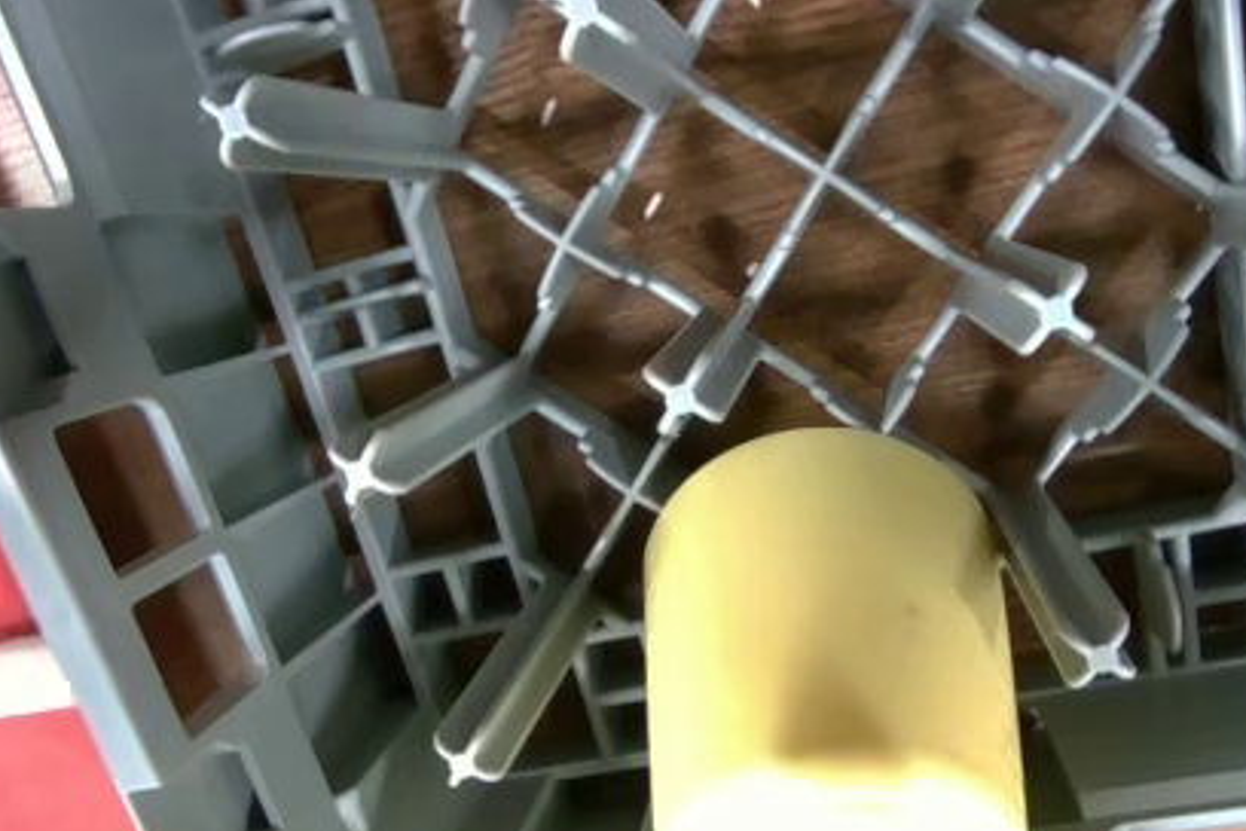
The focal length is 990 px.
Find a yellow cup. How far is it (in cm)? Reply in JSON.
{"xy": [838, 777], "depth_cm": 14.3}
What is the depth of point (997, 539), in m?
0.198
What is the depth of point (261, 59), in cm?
21.0
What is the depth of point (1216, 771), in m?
0.198
